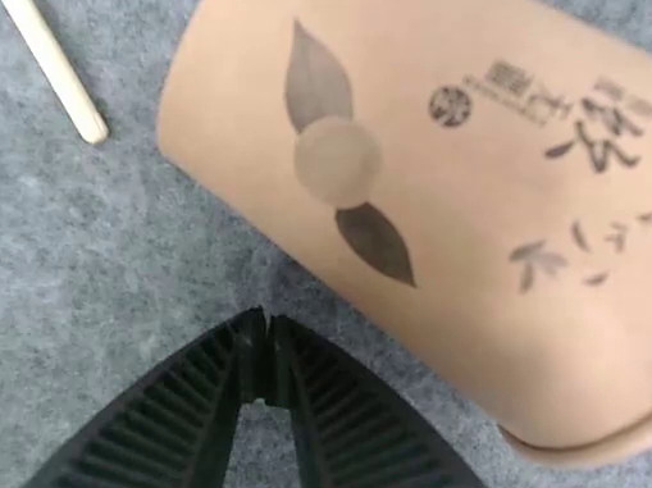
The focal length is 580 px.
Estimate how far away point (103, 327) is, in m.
0.128
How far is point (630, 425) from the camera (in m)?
0.078
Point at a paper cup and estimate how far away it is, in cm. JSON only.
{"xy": [440, 209], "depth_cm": 8.1}
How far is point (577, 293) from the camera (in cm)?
7.7
